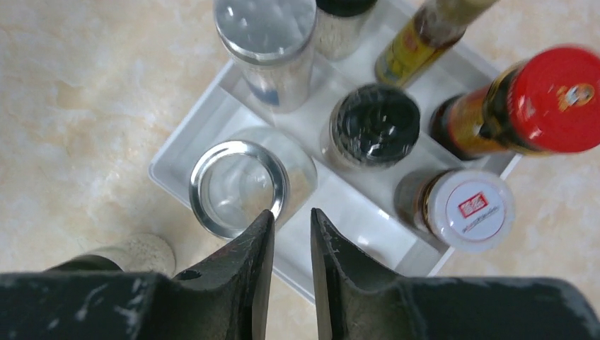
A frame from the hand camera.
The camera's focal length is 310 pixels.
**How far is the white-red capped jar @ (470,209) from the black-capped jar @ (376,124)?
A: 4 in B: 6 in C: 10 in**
A

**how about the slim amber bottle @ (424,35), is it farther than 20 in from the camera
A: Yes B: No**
B

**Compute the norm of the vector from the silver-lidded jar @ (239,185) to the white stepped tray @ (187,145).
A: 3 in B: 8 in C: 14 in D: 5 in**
D

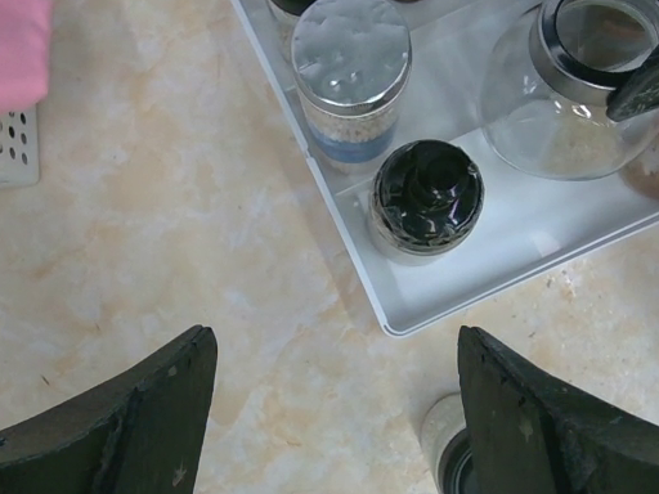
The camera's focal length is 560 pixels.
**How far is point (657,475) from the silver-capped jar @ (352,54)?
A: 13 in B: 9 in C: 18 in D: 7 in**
B

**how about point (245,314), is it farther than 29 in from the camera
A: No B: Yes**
A

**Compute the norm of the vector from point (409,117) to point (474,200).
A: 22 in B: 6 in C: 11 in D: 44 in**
B

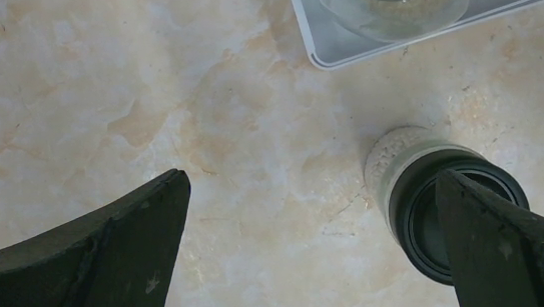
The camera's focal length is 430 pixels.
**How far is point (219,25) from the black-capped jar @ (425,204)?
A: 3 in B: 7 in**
B

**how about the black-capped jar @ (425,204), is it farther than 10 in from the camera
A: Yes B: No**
B

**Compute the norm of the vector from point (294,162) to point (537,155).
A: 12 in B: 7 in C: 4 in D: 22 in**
B

